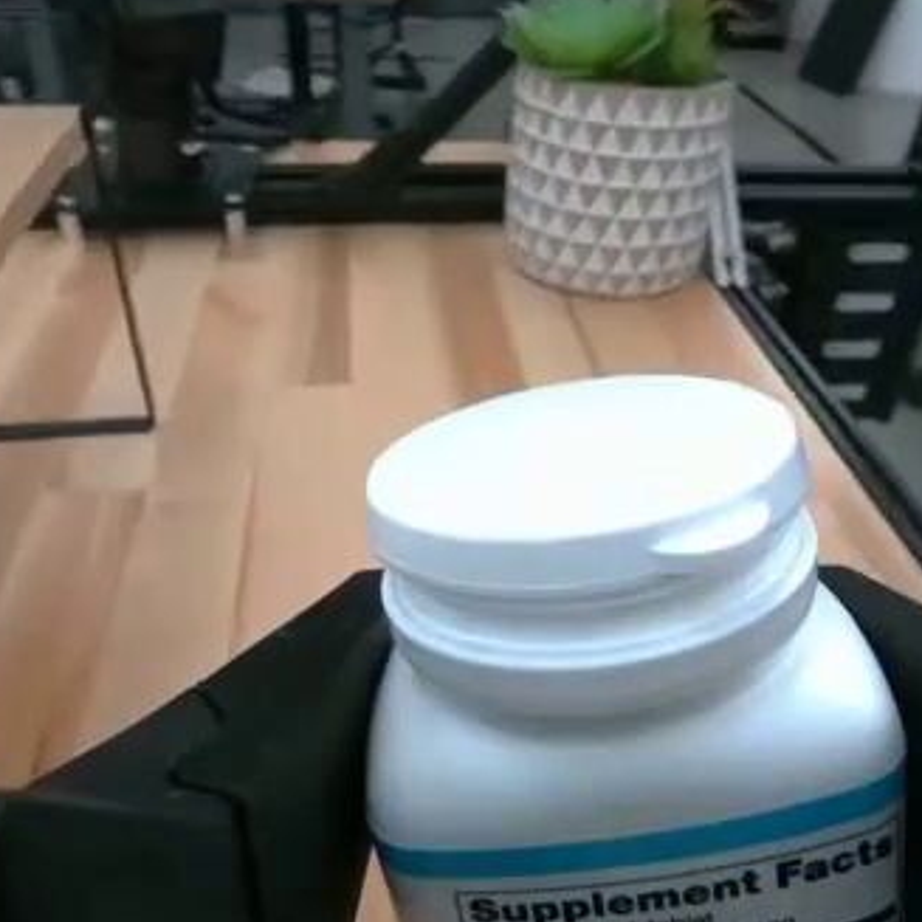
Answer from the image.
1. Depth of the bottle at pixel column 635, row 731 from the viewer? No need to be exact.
74 mm
